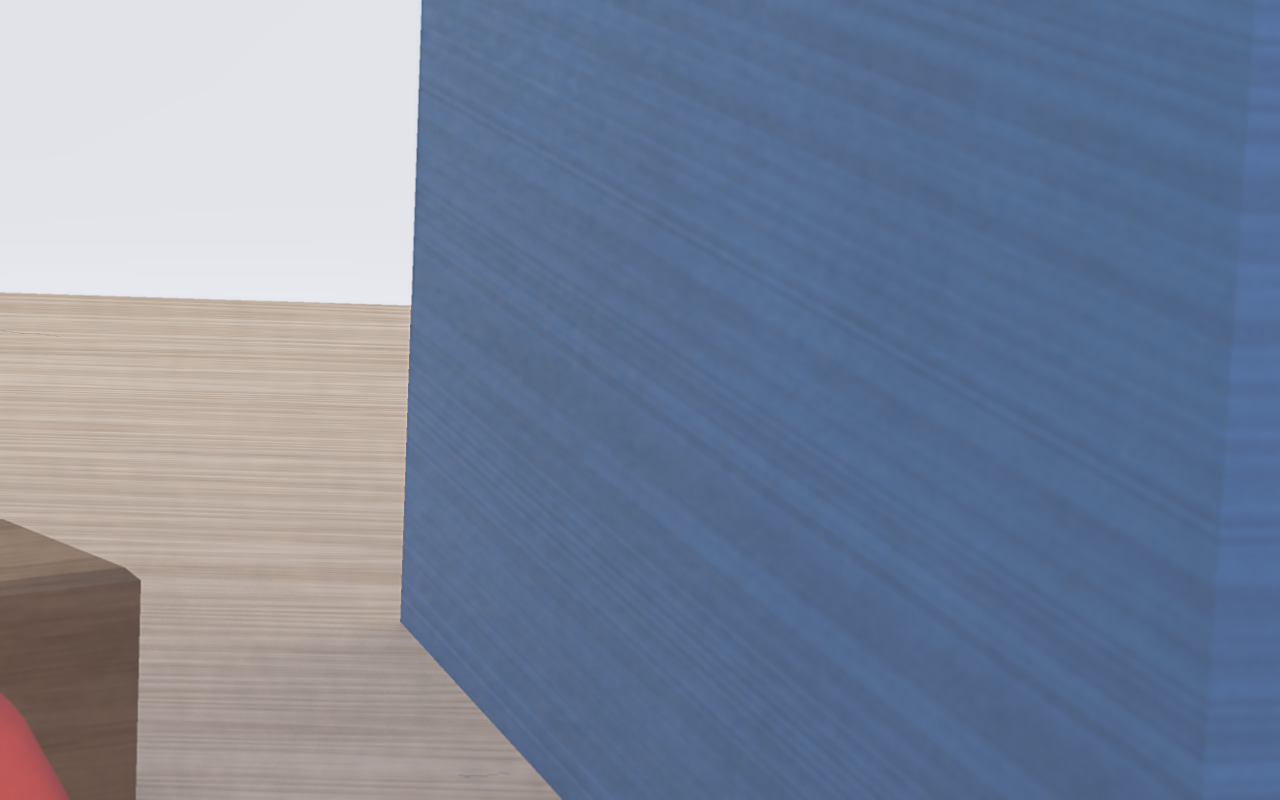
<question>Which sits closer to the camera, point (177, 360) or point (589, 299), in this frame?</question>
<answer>Point (589, 299), it seems.</answer>
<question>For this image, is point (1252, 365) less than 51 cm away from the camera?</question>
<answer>Yes.</answer>
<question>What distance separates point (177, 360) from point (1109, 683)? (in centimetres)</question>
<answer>49.5 cm</answer>
